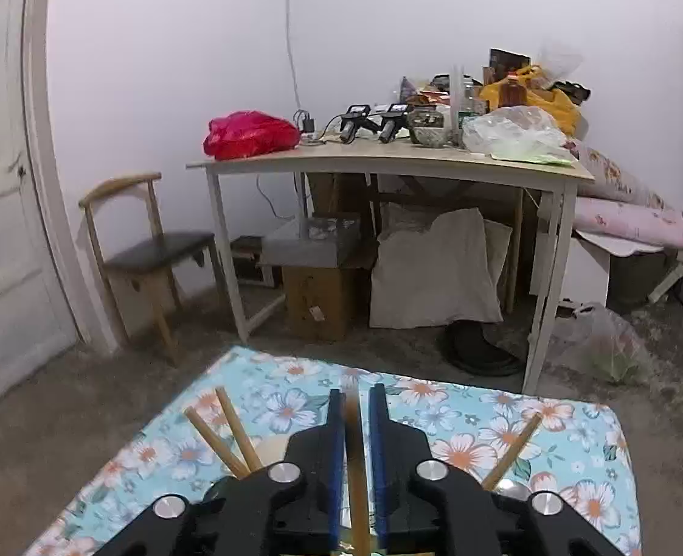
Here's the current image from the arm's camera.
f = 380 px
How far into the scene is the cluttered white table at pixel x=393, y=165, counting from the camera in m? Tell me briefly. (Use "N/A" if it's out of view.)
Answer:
Around 0.88 m.
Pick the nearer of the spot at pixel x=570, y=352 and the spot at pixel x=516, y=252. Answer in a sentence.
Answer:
It looks like the spot at pixel x=570, y=352 is nearer.
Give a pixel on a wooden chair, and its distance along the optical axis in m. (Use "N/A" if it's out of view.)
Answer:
x=144, y=253, 1.34 m
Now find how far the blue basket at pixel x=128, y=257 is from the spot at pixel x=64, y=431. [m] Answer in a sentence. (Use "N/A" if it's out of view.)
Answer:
N/A
